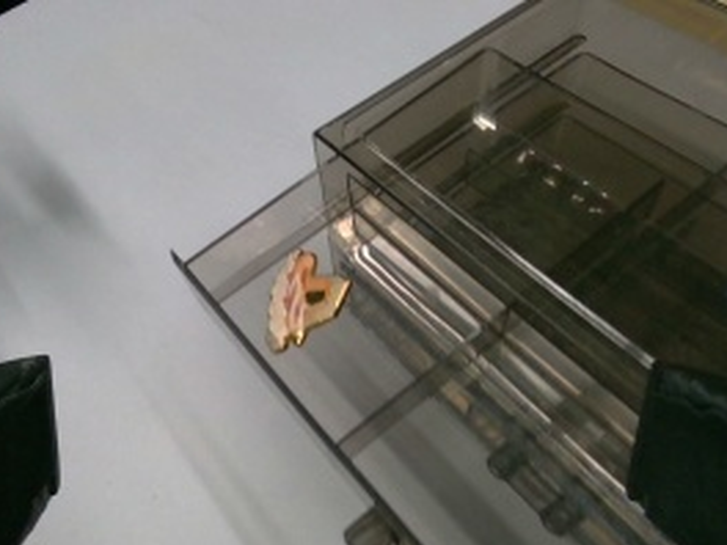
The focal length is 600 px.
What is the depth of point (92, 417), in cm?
27.8
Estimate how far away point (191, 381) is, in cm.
27.7
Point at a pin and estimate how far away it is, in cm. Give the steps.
Position in the image: (307, 295)
Edge pixels: (268, 339), (321, 275)
Span in the image = sqrt((321 - 268)^2 + (339 - 275)^2) = 83 px
Actual span ≈ 2.7 cm
Depth = focal length * actual span / span in the image = 600 * 2.7 / 83 = 19.5 cm
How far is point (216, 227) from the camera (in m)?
0.321
